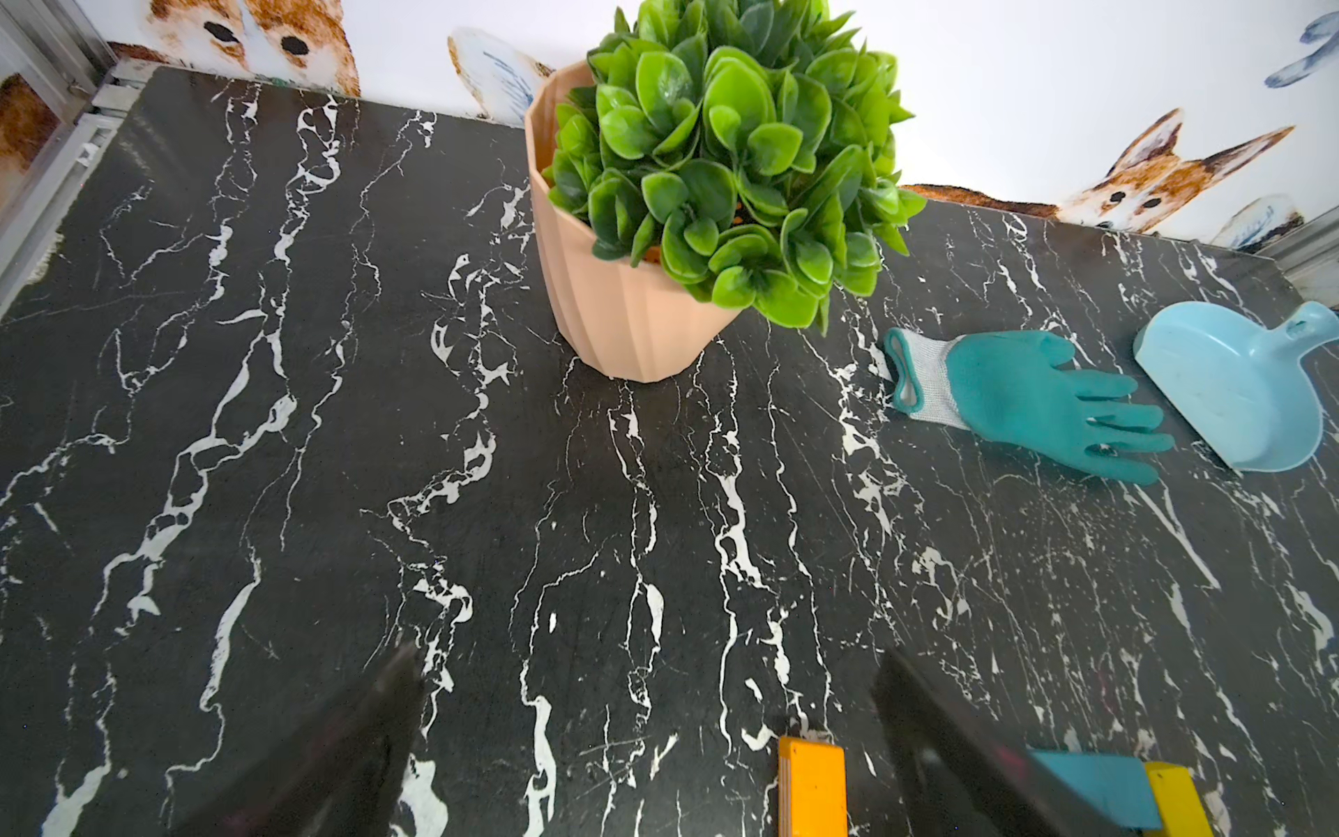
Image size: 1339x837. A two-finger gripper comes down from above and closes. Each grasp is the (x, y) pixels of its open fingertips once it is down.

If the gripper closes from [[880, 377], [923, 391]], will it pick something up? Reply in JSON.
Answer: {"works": true}

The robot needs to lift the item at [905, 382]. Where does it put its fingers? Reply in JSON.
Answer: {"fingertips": [[865, 365], [933, 383]]}

